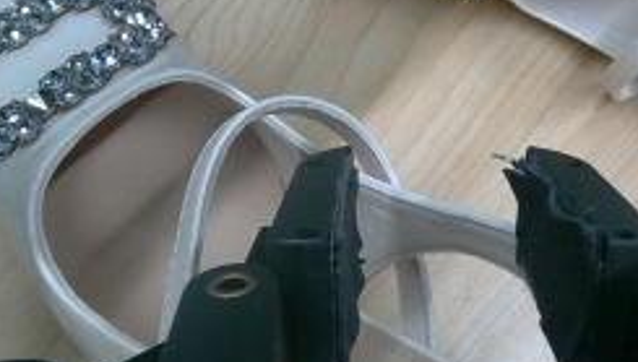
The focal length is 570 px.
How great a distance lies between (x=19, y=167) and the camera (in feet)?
0.55

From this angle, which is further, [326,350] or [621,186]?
[621,186]

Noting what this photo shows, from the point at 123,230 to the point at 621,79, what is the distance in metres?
0.17

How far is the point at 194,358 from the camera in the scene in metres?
0.07

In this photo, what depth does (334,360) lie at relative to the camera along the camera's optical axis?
84 millimetres

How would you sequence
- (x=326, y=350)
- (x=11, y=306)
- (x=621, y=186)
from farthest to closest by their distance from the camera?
1. (x=621, y=186)
2. (x=11, y=306)
3. (x=326, y=350)

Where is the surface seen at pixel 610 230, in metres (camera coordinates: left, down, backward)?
(-0.043, 0.007, -0.077)

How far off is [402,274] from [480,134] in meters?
0.06

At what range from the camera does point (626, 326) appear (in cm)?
7.7

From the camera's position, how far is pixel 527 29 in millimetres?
216

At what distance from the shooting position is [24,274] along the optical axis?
0.583ft

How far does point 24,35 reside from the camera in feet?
0.58

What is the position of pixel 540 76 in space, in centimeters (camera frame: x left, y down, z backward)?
(-8.5, -4.0, -21.0)

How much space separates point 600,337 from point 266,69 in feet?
0.50

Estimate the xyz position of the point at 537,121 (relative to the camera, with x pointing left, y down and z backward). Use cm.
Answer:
(-8.2, -2.3, -20.3)

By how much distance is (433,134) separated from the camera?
199mm

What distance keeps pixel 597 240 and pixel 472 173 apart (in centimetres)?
11.9

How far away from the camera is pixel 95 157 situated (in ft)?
0.59

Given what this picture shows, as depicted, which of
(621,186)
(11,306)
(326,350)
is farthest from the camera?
(621,186)

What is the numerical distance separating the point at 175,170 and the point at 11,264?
0.175ft

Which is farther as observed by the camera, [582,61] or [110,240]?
[582,61]

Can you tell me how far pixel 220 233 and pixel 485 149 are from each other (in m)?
0.10

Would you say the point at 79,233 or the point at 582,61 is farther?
the point at 582,61
